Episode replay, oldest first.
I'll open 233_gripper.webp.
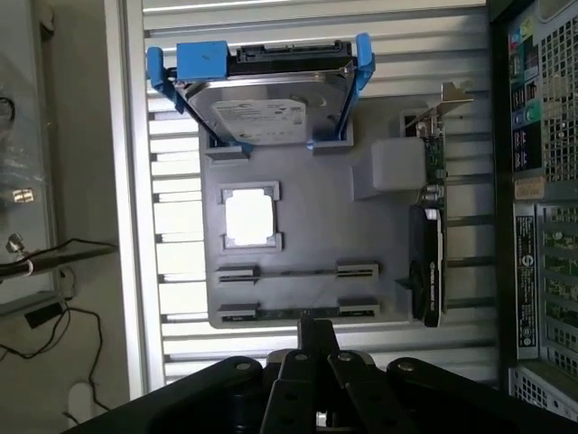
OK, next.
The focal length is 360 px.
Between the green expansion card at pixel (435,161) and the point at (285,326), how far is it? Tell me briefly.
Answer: Best guess: 0.201 m.
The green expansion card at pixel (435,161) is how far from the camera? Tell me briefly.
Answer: 0.264 m, roughly.
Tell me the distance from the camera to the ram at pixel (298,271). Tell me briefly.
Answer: Maybe 0.337 m.
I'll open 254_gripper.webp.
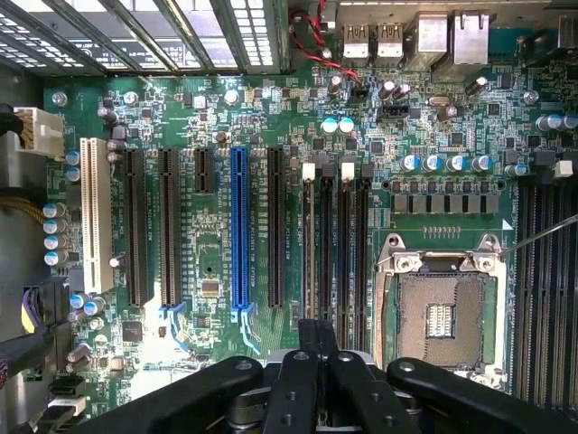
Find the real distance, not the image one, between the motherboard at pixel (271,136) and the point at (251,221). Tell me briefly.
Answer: Straight line: 0.049 m.
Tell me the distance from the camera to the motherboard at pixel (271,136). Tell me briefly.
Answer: I'd say 0.203 m.
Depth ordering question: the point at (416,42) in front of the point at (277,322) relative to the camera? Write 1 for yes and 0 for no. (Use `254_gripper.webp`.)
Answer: 1
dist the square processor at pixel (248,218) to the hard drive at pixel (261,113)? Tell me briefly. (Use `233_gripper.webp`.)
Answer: approx 0.111 m
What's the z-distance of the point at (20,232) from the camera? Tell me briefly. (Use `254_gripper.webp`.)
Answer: 0.193 m or so.
